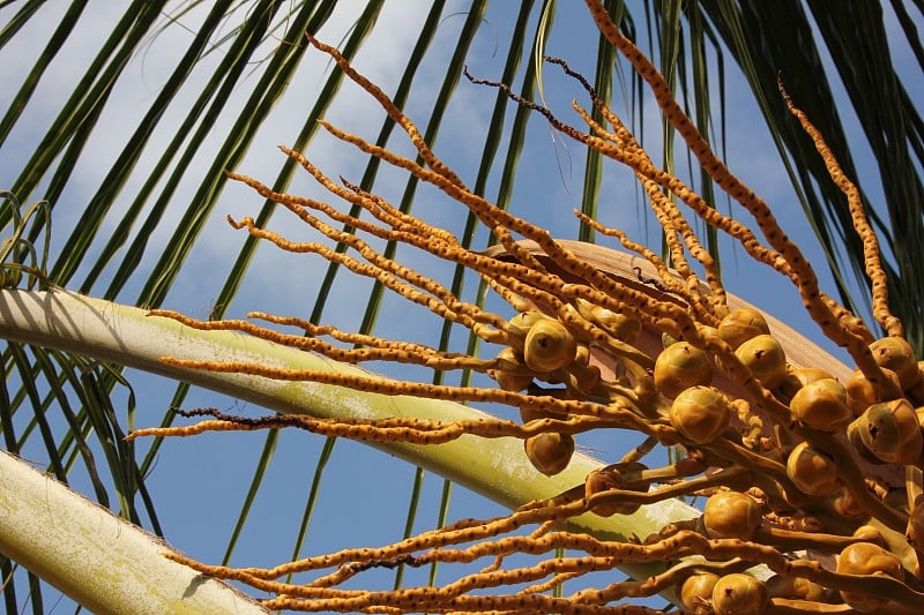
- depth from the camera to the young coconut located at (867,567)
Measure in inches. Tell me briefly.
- Roughly 43.3 inches from the viewpoint.
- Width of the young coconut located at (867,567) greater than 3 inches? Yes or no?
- no
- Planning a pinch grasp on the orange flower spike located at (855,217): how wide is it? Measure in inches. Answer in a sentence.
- It measures about 0.3 inches.
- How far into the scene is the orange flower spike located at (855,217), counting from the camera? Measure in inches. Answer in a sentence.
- Its depth is about 49.5 inches.
